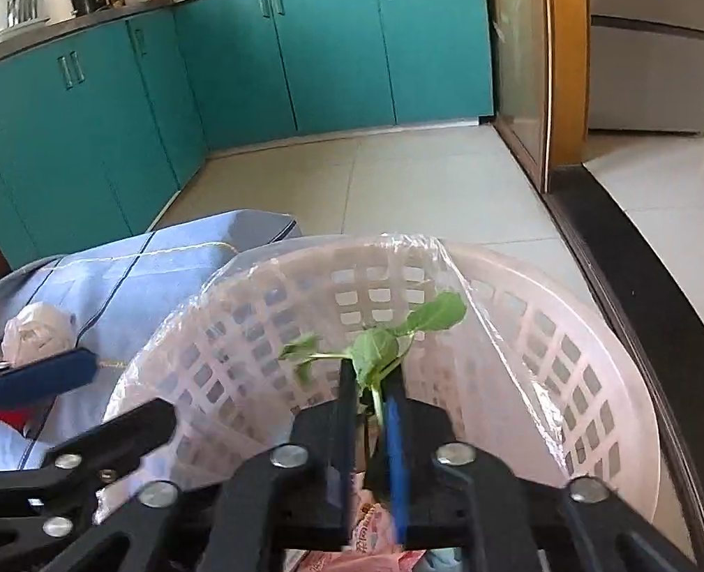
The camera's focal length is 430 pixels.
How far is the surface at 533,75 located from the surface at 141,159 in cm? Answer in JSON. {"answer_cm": 129.9}
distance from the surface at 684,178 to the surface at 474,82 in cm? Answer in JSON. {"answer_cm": 93.2}
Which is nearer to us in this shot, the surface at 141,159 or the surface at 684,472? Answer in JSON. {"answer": "surface at 684,472"}
